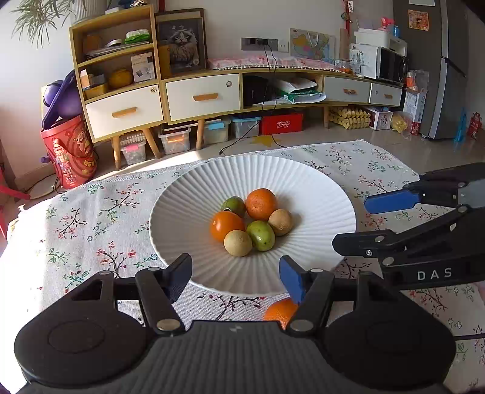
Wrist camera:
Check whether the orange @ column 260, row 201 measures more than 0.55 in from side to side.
yes
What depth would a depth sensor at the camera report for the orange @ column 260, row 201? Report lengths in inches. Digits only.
9.5
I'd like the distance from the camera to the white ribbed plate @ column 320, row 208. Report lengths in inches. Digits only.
9.4
